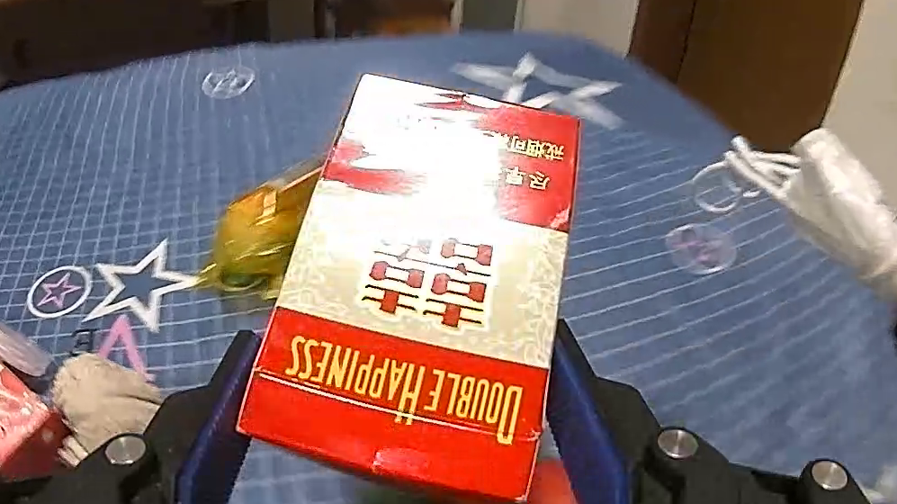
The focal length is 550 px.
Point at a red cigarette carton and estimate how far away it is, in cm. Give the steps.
Position in the image: (435, 258)
Edges: (291, 257), (556, 313)
Apparent size = √((556 - 291)² + (313 - 257)²) = 271 px
Physical size ≈ 5.1 cm
Depth = focal length × physical size / apparent size = 550 × 5.1 / 271 = 10.4 cm
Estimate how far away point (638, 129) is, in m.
0.428
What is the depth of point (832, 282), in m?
0.281
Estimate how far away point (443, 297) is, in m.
0.095
